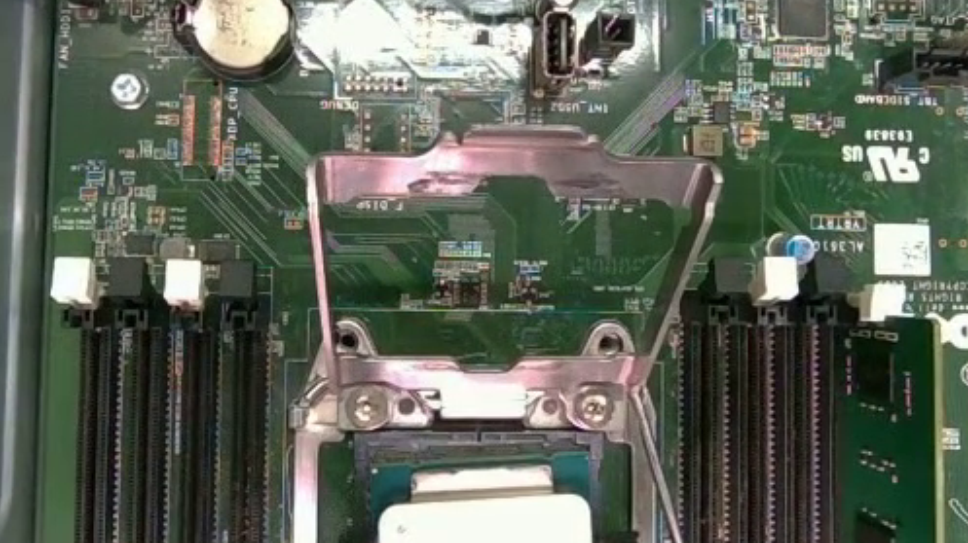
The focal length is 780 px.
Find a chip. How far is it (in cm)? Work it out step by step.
Location: (801, 4)
Edge pixels: (778, 13), (828, 13)
Size in pixels = 828 - 778 = 50 px
Physical size ≈ 1.2 cm
Distance = focal length · physical size / size in pixels = 780 · 1.2 / 50 = 18.7 cm
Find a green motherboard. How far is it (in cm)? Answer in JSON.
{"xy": [865, 88], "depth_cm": 17.2}
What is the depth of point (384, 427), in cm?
15.6
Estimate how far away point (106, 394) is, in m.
0.156
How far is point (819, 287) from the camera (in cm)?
15.1
